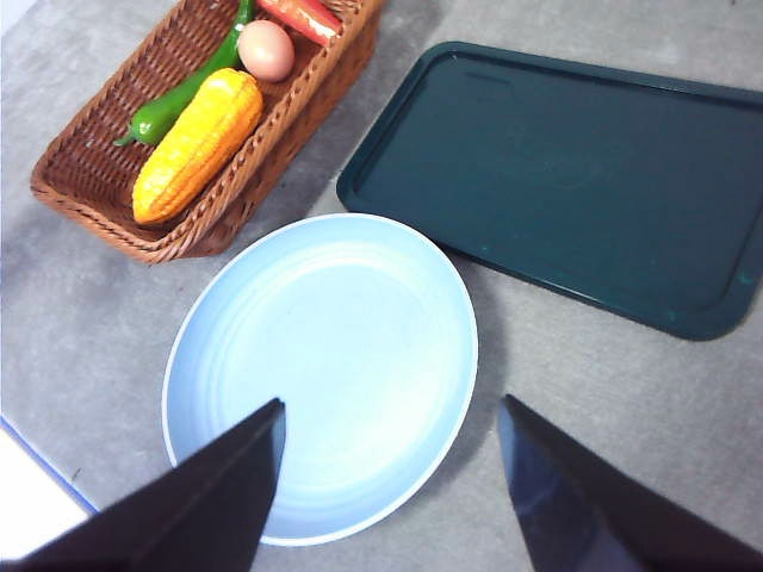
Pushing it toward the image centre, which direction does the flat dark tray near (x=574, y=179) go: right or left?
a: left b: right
a

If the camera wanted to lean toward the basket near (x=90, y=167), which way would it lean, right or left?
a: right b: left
b

